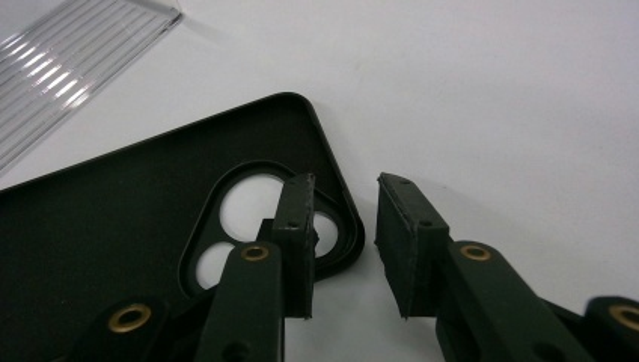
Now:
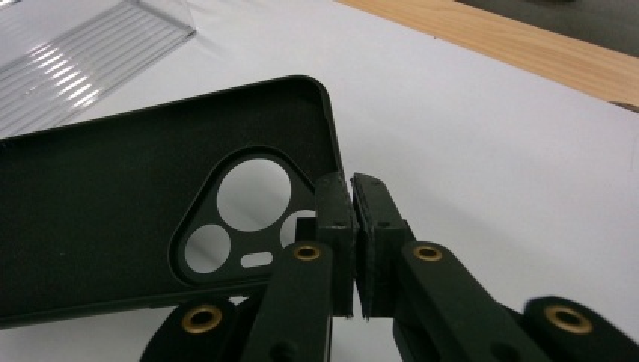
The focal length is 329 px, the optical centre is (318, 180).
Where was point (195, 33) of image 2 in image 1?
[181, 17]
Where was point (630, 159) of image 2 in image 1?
out of view
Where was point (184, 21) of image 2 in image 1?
[166, 3]
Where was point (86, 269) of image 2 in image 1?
moved
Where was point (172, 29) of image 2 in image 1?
[151, 15]
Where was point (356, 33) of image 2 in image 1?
out of view
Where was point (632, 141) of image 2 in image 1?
out of view
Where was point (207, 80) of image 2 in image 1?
[203, 78]
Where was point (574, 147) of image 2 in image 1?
out of view
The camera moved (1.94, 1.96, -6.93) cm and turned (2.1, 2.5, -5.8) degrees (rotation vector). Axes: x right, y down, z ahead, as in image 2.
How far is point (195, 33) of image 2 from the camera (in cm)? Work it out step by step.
Match in image 1: (181, 17)
Lens distortion: small
With the camera's turn undone = (181, 17) rotated by (-2.1, -2.5, 5.8) degrees = (183, 15)
Parallax in y = 15 − 33 = -18 px
Pixels from centre = 15 − 180 = -165 px
Depth = (focal length × move down − pixels from centre × move ahead) / parallax = (329 × 1.96 − (-165) × (-6.93)) / (-18) = (644.84 − 1143.45) / (-18) = -498.61 / (-18) = 27.7 cm
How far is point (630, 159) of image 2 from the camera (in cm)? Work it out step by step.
Match in image 1: out of view, so can't triangulate
Depth by eye ≈ 19.0 cm
